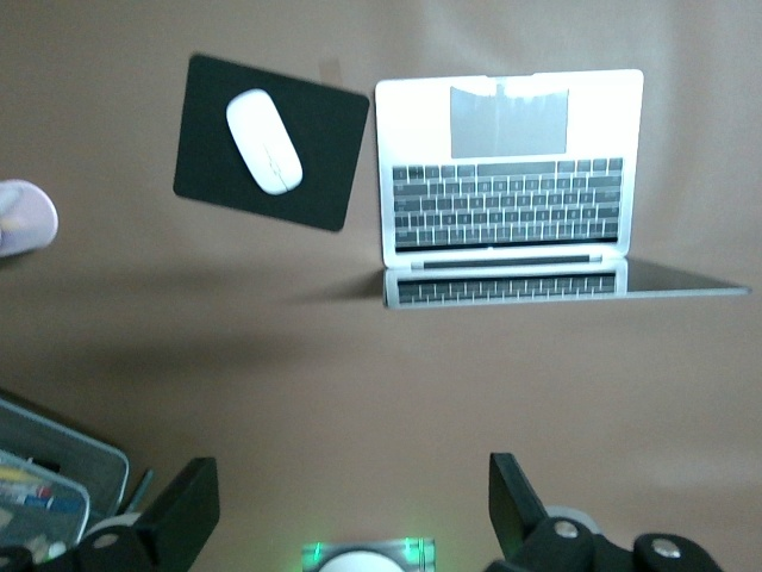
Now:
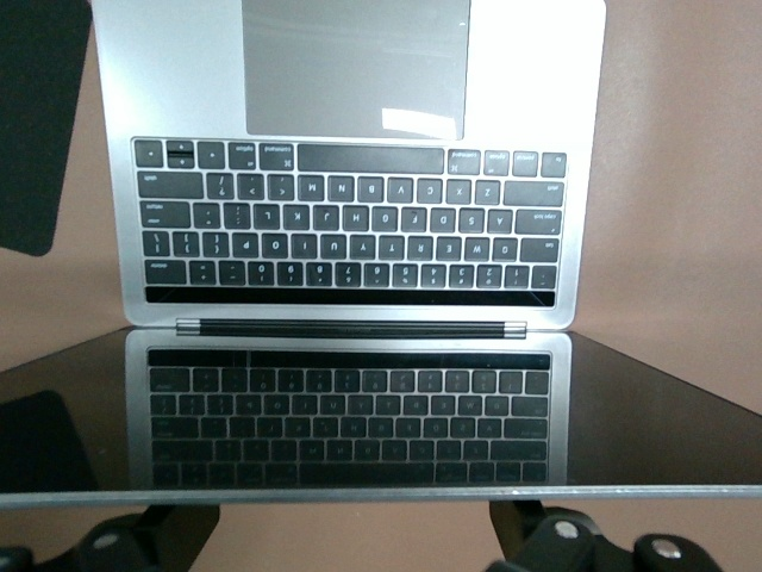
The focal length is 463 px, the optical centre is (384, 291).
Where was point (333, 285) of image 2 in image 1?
[495, 240]
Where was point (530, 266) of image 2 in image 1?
[603, 221]
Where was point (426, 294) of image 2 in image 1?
[546, 242]
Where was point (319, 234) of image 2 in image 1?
[488, 212]
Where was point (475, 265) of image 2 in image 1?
[572, 224]
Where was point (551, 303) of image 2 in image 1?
[616, 240]
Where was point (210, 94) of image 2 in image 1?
[432, 141]
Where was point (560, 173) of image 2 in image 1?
[619, 168]
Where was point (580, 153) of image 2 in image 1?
[630, 156]
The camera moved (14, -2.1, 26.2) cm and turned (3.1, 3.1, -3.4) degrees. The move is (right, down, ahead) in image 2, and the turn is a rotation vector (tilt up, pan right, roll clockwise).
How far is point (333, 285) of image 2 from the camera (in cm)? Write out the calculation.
Same point in image 1: (495, 240)
Lens distortion: small
With the camera's turn undone = (495, 240) rotated by (-3.1, -3.1, 3.4) degrees = (470, 271)
Parallax in x = 470 - 333 = 137 px
Pixels from centre = 470 - 384 = 86 px
Depth = (focal length × move right - pixels from centre × move ahead) / parallax = (463 × 14 - 86 × 26.2) / 137 = (6482 - 2253.2) / 137 = 4228.8 / 137 = 30.9 cm
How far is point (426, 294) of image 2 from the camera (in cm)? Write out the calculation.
Same point in image 1: (546, 242)
Lens distortion: small
With the camera's turn undone = (546, 242) rotated by (-3.1, -3.1, 3.4) degrees = (520, 277)
Parallax in x = 520 - 426 = 94 px
Pixels from centre = 520 - 384 = 136 px
Depth = (focal length × move right - pixels from centre × move ahead) / parallax = (463 × 14 - 136 × 26.2) / 94 = (6482 - 3563.2) / 94 = 2918.8 / 94 = 31.1 cm
